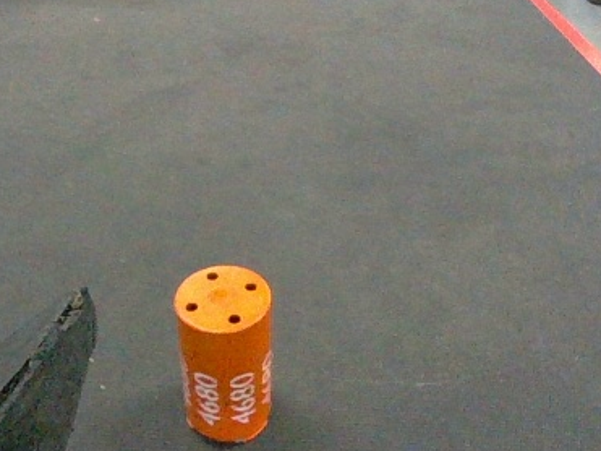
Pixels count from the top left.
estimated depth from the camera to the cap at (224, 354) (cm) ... 29.0
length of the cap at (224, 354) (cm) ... 9.0
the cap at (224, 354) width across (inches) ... 1.7
